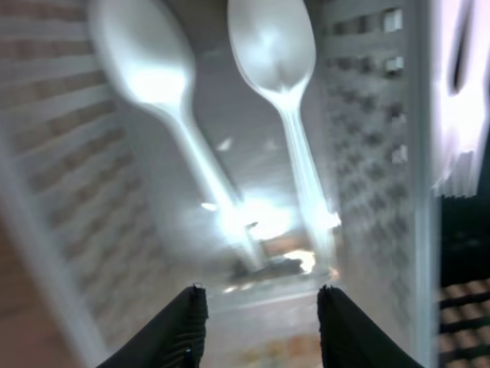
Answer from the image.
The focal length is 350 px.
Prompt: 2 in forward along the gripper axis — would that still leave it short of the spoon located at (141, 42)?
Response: Yes.

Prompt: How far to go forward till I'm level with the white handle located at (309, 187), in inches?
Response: Approx. 4 in.

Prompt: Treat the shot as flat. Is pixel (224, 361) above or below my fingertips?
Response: In the shot, pixel (224, 361) is below the fingertips.

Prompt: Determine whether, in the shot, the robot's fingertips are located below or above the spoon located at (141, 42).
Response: In the shot, the robot's fingertips are below the spoon located at (141, 42).

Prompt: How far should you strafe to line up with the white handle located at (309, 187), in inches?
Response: About 1 in right.

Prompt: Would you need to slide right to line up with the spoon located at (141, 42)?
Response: No.

